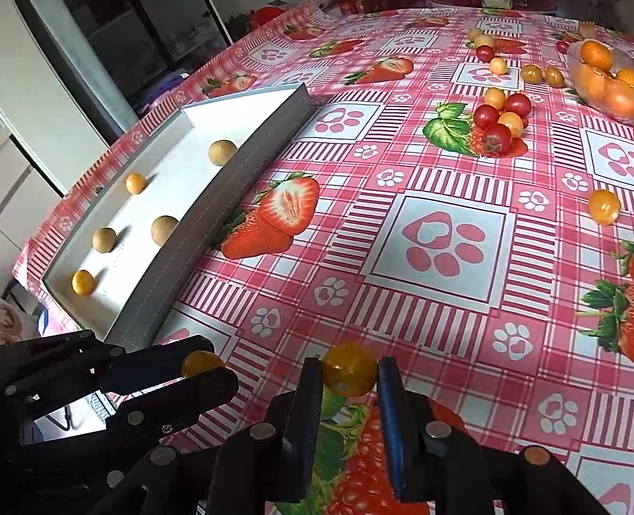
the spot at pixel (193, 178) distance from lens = 31.1 cm
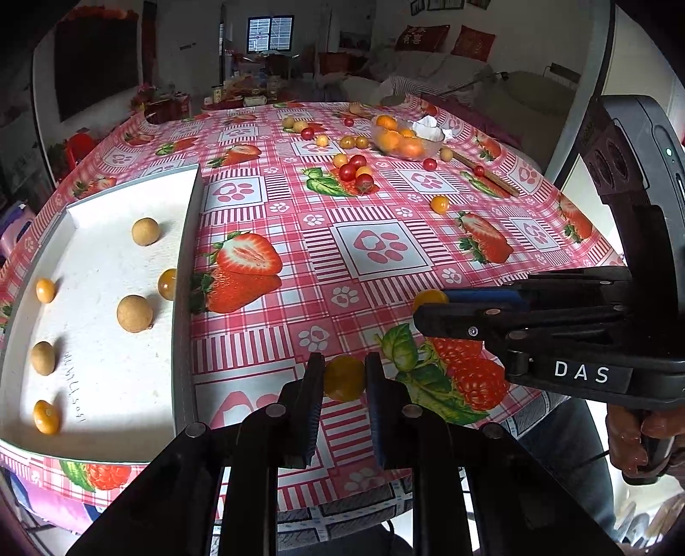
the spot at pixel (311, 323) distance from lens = 17.2 cm
